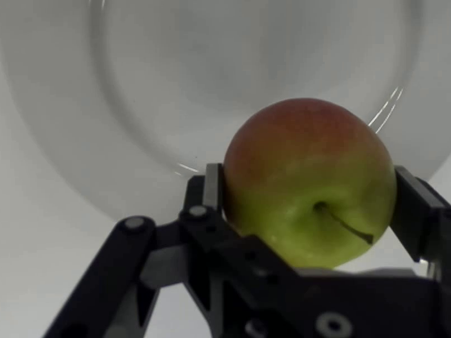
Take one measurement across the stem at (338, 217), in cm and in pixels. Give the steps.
True size ≈ 2.6 cm
Endpoints: (316, 203), (372, 240)
Size in the image = √((372 − 316)² + (240 − 203)²) = 67 px
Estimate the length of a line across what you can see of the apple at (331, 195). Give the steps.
True size ≈ 6.8 cm
Endpoints: (235, 134), (385, 229)
Size in the image = √((385 − 235)² + (229 − 134)²) = 178 px
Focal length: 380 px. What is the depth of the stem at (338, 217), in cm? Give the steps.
Depth = focal length × true size ÷ size in the image = 380 × 2.6 ÷ 67 = 14.7 cm
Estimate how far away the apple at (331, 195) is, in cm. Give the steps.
Depth = focal length × true size ÷ size in the image = 380 × 6.8 ÷ 178 = 14.5 cm
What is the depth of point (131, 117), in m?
0.215
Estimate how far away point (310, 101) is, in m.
0.152
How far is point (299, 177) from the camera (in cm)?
13.4
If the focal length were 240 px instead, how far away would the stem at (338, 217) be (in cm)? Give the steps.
Depth = focal length × true size ÷ size in the image = 240 × 2.6 ÷ 67 = 9.3 cm
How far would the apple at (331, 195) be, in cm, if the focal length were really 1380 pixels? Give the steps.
Depth = focal length × true size ÷ size in the image = 1380 × 6.8 ÷ 178 = 52.7 cm
